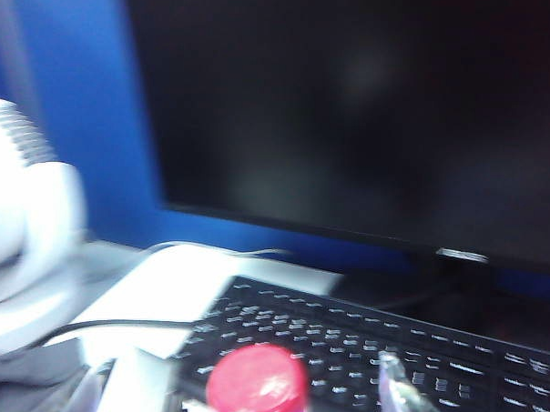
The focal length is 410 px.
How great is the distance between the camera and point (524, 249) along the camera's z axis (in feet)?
1.05

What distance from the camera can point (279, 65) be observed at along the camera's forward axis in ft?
1.07

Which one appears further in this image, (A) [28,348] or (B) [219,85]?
(A) [28,348]

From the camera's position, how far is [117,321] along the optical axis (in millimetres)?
481

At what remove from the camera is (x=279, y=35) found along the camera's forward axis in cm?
31.5

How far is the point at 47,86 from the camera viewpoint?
62.8 cm

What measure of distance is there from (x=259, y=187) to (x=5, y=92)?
0.50 metres

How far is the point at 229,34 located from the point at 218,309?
0.28 meters

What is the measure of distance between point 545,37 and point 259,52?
0.19 metres

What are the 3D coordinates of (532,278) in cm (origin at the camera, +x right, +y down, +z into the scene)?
(28.2, 8.0, 45.5)

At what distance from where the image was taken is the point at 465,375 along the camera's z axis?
0.36 metres

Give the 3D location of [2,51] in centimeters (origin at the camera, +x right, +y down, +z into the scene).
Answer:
(-40.9, -23.2, 62.4)

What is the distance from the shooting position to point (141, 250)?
71.3 cm

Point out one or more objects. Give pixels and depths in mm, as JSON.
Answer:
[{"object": "cap", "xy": [255, 384], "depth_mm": 143}]

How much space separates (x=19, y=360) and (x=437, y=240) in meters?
0.41

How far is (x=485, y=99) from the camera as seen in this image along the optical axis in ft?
0.92

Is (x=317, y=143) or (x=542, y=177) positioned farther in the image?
(x=317, y=143)

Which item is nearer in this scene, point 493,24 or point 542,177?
point 493,24
